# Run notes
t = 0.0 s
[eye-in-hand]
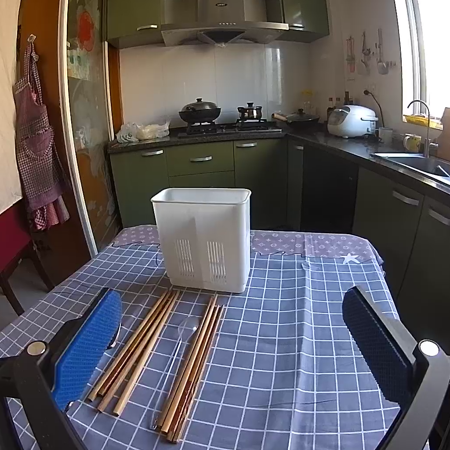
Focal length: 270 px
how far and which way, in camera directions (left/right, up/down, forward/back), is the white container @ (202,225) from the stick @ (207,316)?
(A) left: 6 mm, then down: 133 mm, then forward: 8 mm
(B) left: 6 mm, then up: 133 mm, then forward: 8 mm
B
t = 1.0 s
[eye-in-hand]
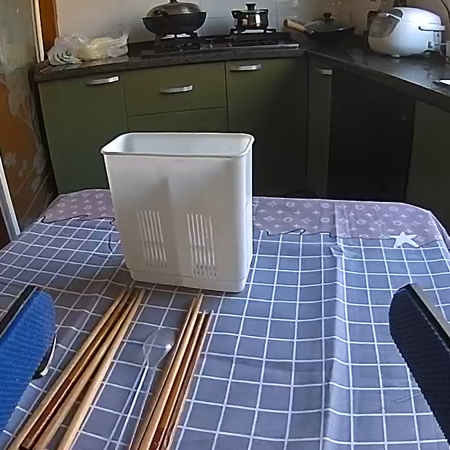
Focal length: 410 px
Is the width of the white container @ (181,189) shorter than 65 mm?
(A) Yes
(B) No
B
